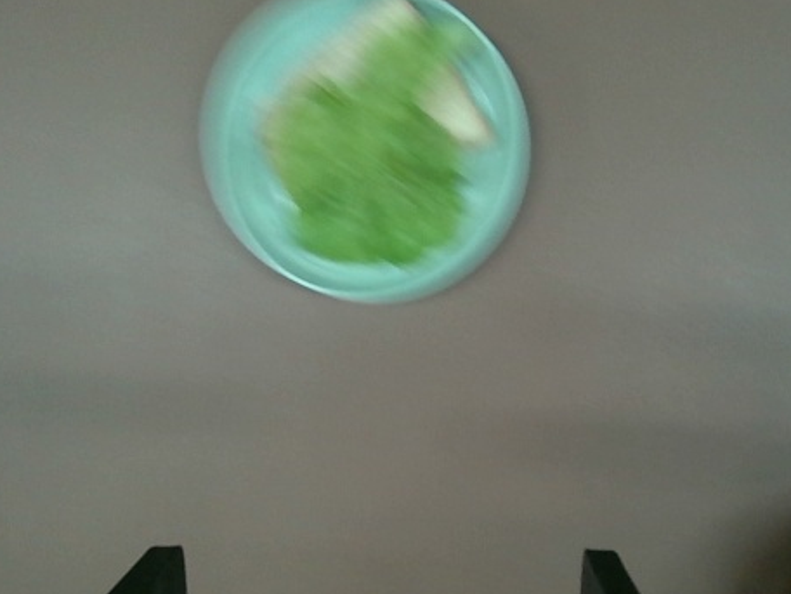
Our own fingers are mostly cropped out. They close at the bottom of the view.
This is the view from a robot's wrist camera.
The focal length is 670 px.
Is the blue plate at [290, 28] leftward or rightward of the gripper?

It's left for the blue plate at [290, 28].

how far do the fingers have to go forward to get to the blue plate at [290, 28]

Looks like 29.6cm.

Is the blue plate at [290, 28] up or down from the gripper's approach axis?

Move up.

